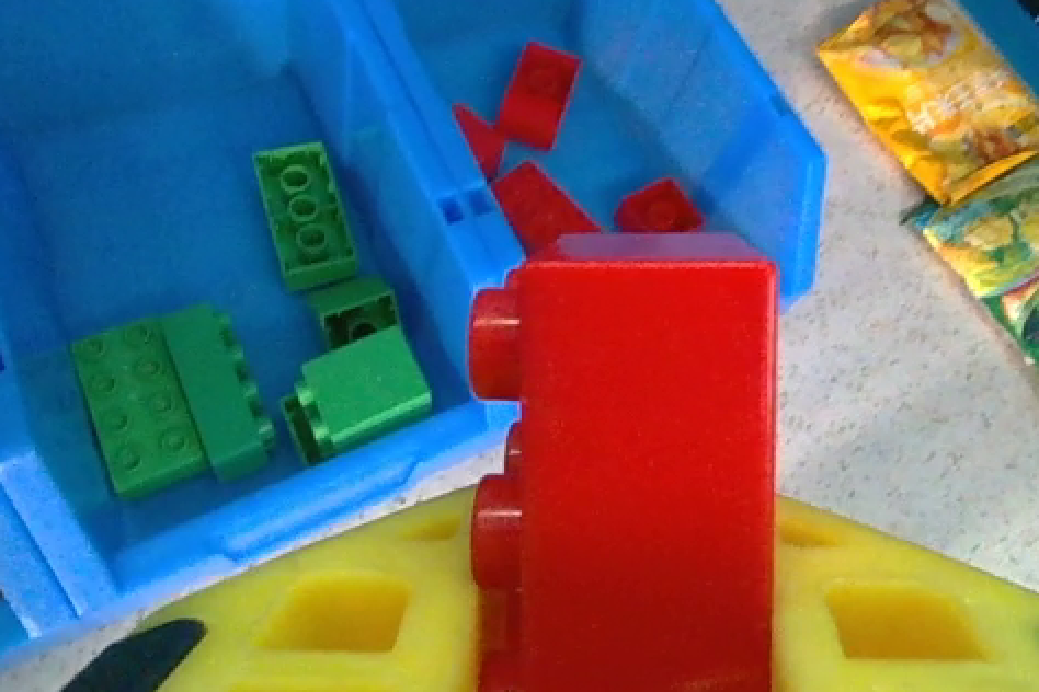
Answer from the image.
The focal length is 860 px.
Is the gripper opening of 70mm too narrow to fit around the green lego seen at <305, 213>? No
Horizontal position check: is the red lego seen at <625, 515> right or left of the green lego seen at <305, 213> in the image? right
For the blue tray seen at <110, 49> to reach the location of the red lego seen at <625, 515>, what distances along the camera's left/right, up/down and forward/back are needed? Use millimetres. right 215; down 98; back 296
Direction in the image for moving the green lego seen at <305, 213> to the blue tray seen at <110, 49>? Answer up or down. up
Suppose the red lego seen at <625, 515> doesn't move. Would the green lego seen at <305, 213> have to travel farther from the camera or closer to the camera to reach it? closer
